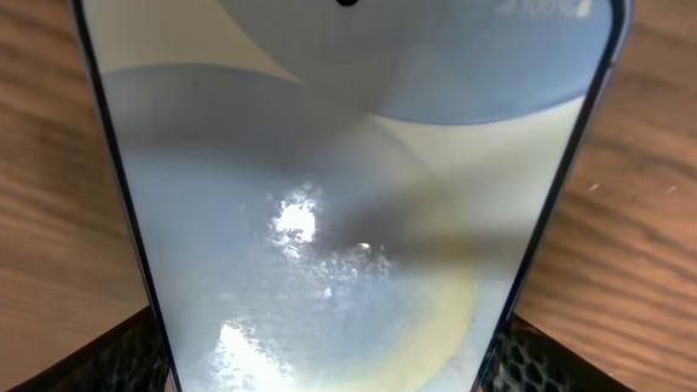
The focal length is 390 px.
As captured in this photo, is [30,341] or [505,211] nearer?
[505,211]

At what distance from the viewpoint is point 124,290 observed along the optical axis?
9.4 centimetres

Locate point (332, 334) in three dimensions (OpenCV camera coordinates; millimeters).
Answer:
(-4, 29, 84)

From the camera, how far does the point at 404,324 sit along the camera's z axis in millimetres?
84

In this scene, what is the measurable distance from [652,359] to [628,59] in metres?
0.082

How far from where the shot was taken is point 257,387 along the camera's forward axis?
0.092 meters

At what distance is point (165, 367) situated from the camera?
0.089 metres

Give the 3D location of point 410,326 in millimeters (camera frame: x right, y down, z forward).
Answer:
(13, 27, 84)

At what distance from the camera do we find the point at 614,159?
0.073 metres

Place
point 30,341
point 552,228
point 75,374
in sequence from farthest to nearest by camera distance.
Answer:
point 30,341 → point 552,228 → point 75,374

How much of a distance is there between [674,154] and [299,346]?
8.1cm

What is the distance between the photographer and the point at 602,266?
0.284 ft

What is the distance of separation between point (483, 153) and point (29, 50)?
78 millimetres

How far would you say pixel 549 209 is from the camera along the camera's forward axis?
0.074 m

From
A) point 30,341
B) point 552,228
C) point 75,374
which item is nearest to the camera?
point 75,374

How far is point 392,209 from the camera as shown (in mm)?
71

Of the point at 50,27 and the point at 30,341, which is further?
the point at 30,341

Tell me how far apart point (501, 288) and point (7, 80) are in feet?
0.327

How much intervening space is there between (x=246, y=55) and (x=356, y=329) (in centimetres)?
5.8

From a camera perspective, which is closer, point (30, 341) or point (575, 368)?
point (575, 368)

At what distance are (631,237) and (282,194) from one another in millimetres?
71

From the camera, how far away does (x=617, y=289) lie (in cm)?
9.0

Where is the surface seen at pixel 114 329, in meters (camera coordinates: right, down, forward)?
(-0.046, 0.026, 0.076)
